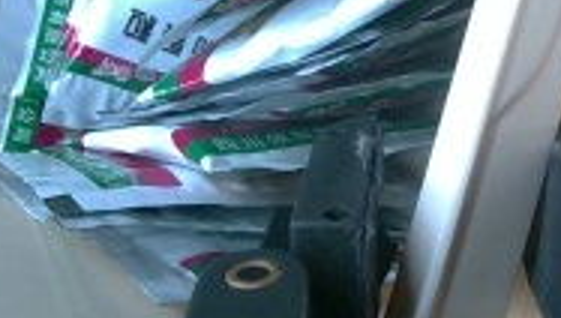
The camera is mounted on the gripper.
The estimated depth of the spot at <28, 25> from the camera is 6 in.
The distance between the camera and the spot at <136, 25> comes out to 6 in.
Seen from the camera, the spot at <49, 34> lies at a depth of 6 in.
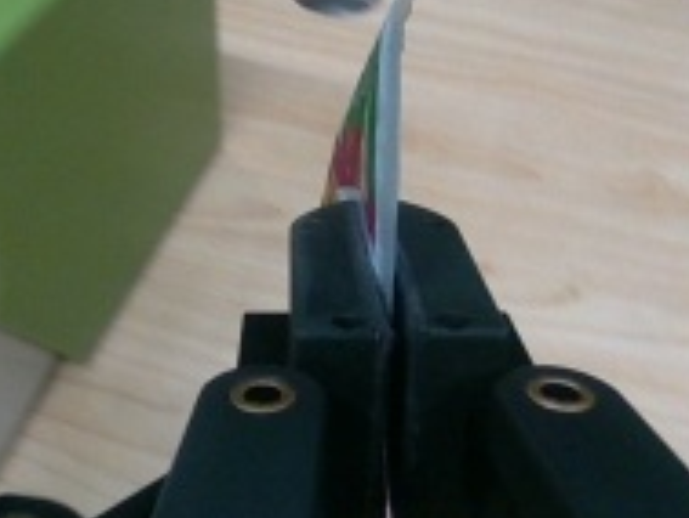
The estimated depth of the spot at <439, 362> from the camera is 3 in.
The distance between the camera and the spot at <493, 516> comes out to 3 in.
Seen from the camera, the spot at <566, 421> lies at a depth of 3 in.
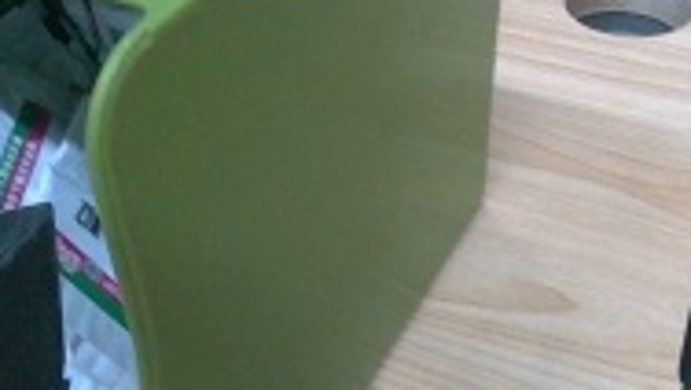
The estimated depth of the spot at <229, 318> from the camera is 5 in.
The distance between the camera and the spot at <112, 171> comes out to 4 in.
Seen from the camera, the spot at <516, 296> lies at a depth of 9 in.
